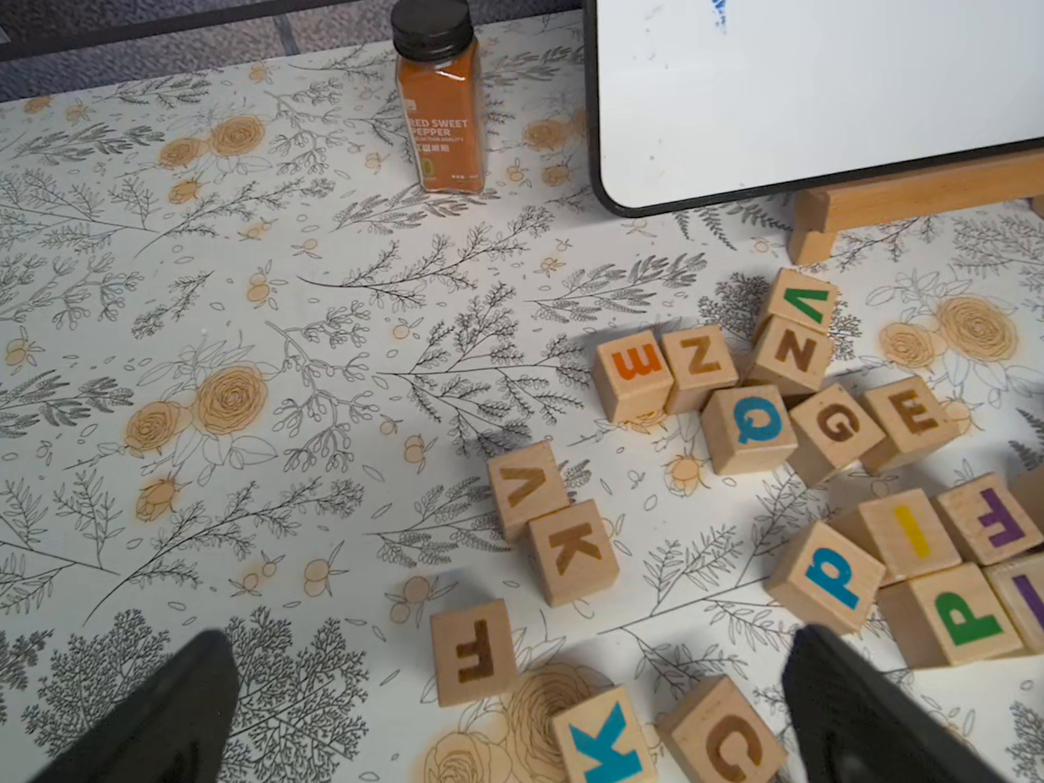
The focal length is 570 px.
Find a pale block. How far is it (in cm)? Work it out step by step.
Location: (594, 728)
Edge pixels: (564, 766), (644, 735)
Size in the image = √((644 - 564)² + (766 - 735)²) = 86 px
Actual size ≈ 3.0 cm
Depth = focal length · actual size / size in the image = 570 · 3.0 / 86 = 19.9 cm
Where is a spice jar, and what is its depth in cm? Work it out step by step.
Location: (442, 98)
Edge pixels: (401, 96), (480, 87)
Size in the image = √((480 - 401)² + (96 - 87)²) = 80 px
Actual size ≈ 4.4 cm
Depth = focal length · actual size / size in the image = 570 · 4.4 / 80 = 31.4 cm
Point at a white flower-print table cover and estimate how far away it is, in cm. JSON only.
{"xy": [222, 351], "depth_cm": 32.6}
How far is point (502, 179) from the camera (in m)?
0.382
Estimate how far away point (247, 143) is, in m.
0.412
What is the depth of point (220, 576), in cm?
26.5
